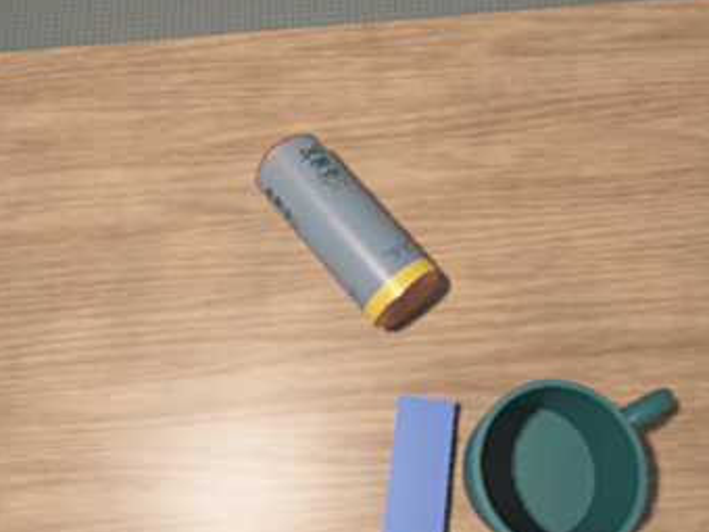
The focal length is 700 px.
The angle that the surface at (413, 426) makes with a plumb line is 90 deg.
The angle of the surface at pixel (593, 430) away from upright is 1 deg.
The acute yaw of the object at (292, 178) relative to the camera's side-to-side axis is 51 deg.
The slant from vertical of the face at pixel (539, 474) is 90 deg.
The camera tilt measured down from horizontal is 72 deg.
